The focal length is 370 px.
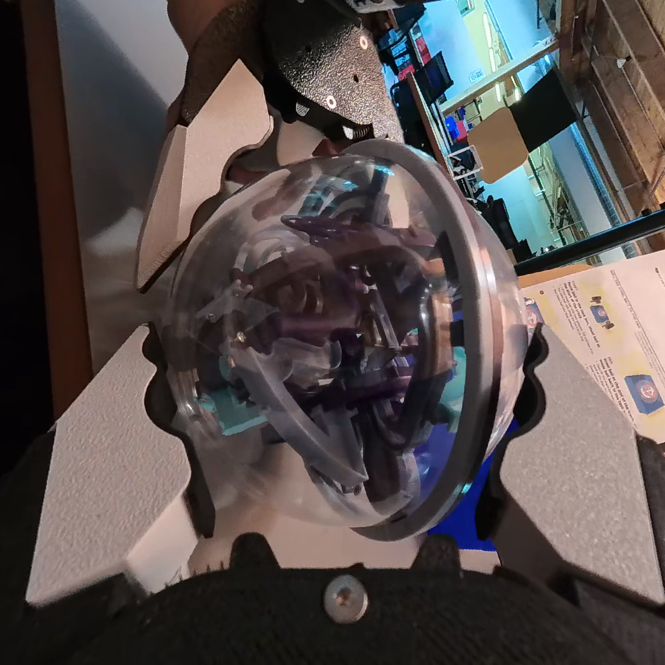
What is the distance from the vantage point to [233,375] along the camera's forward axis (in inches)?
4.45

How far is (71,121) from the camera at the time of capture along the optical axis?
0.609 feet

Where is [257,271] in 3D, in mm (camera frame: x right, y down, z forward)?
(-22, -18, 112)

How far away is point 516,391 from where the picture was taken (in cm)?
11.4

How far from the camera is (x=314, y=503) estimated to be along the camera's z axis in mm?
117

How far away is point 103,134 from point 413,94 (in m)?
2.324

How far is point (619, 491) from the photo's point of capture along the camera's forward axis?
0.065m

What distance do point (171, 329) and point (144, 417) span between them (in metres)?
0.047

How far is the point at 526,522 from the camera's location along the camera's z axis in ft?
0.200

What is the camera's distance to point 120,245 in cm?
18.5

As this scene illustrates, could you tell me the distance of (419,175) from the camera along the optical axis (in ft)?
0.365

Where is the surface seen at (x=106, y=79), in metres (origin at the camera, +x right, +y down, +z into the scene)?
(-0.125, -0.140, 0.214)

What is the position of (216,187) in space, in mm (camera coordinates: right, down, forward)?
(-48, -59, 155)

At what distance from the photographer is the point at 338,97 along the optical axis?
7.30 inches

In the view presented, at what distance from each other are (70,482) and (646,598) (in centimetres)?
9.7

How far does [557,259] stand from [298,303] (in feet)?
3.347

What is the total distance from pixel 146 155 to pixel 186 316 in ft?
0.494

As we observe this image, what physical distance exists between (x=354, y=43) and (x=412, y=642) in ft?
0.765
